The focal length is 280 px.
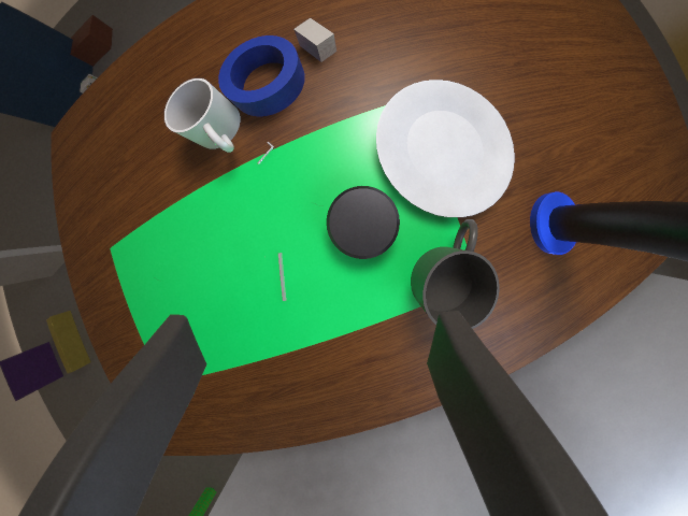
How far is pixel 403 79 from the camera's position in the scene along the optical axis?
0.32 metres

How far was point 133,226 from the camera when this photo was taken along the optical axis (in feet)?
1.22

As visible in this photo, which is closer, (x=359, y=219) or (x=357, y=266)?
(x=359, y=219)

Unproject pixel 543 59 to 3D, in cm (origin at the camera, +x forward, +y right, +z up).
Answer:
(29.8, 33.9, 33.7)

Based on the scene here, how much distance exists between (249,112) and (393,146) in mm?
200

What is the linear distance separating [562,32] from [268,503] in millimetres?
1227

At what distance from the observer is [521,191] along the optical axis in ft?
1.07

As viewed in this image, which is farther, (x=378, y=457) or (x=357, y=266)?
(x=378, y=457)

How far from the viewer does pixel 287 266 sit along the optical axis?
0.36 meters

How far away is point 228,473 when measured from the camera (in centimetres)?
149.3

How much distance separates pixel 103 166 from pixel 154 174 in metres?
0.16

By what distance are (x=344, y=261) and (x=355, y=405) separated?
21.7 cm

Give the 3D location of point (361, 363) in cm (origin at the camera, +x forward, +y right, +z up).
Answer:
(36.5, 2.5, -14.7)

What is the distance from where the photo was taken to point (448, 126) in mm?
322

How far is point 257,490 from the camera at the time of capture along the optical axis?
1.764 ft

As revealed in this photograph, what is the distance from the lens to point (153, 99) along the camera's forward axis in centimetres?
35.0

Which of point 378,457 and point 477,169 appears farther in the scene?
point 378,457
